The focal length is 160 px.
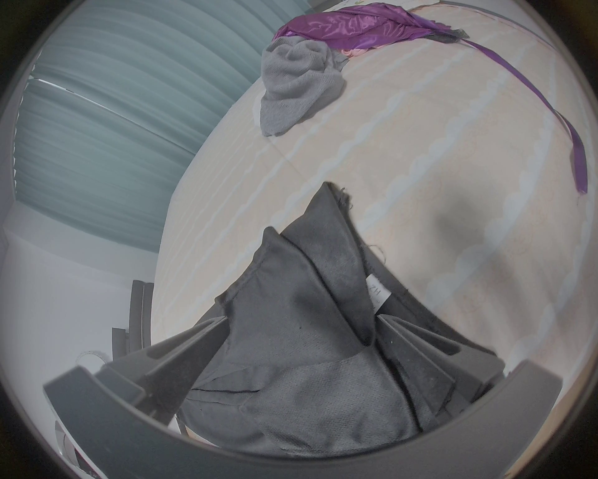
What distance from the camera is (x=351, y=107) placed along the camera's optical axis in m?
0.173

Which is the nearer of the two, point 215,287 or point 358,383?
point 358,383

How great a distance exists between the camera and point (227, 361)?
0.169 meters

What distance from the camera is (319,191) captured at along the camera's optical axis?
150 mm

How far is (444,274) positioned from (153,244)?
267.4 cm

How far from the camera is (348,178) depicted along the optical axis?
149 millimetres

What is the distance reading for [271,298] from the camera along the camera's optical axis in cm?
15.5

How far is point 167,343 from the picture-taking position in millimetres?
49

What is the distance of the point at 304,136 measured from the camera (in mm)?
212

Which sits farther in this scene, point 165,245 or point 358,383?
point 165,245

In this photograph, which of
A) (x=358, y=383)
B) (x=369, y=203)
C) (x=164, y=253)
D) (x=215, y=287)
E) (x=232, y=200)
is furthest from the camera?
(x=164, y=253)

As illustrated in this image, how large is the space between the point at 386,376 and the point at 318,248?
108mm

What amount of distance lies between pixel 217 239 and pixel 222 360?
0.202 m

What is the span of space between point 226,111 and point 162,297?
1.326 metres

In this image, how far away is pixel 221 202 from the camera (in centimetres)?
32.1

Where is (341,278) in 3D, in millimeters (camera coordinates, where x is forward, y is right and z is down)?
(116, 32, 29)

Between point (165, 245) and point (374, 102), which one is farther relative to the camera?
point (165, 245)

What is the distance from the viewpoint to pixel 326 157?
17.5cm

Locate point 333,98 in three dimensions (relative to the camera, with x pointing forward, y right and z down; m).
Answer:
(0.197, 0.054, -0.217)

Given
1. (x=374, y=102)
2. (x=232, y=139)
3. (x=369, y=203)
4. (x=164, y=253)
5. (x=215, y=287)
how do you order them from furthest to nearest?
(x=164, y=253) > (x=232, y=139) > (x=215, y=287) > (x=374, y=102) > (x=369, y=203)

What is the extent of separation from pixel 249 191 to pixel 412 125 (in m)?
0.244

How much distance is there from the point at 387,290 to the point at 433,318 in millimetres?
38

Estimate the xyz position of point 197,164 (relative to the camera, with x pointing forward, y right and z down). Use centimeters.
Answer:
(73.3, -54.3, -40.1)
